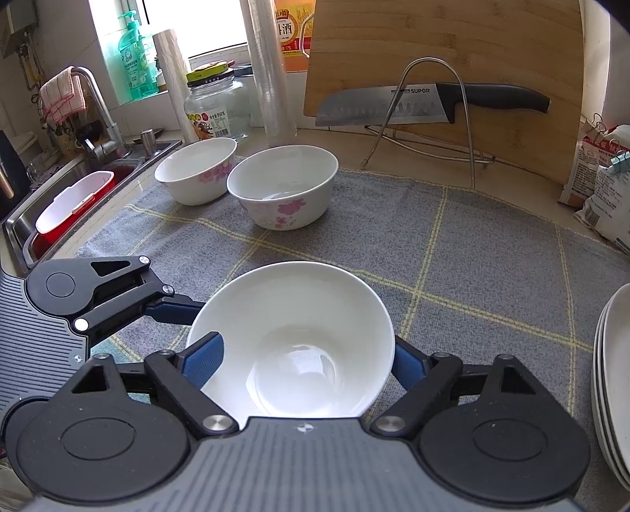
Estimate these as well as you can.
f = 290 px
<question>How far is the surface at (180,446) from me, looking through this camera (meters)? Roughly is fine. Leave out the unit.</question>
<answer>0.05</answer>
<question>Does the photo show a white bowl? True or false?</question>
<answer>true</answer>
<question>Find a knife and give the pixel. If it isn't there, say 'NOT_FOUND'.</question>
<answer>(425,104)</answer>
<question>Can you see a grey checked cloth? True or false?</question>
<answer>true</answer>
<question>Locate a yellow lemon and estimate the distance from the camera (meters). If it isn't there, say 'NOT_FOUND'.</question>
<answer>NOT_FOUND</answer>
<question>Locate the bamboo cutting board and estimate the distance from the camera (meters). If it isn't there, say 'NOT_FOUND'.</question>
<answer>(445,51), 0.23 metres</answer>
